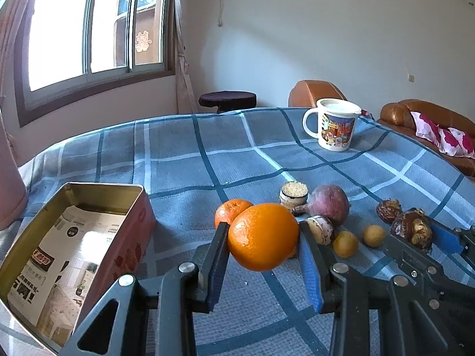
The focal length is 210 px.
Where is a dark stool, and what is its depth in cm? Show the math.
Pixel: (226, 100)
Endpoints: (199, 104), (256, 98)
Size in the image = sqrt((256 - 199)^2 + (104 - 98)^2) = 57 px
Physical size ≈ 58.9 cm
Distance from the camera = focal length * physical size / size in the image = 210 * 58.9 / 57 = 217.0 cm
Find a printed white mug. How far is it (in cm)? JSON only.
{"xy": [337, 115], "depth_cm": 38.4}
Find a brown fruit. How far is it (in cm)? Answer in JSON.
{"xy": [346, 244], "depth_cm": 18.4}
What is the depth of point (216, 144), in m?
0.400
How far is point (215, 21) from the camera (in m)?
2.017
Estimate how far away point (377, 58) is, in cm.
201.6
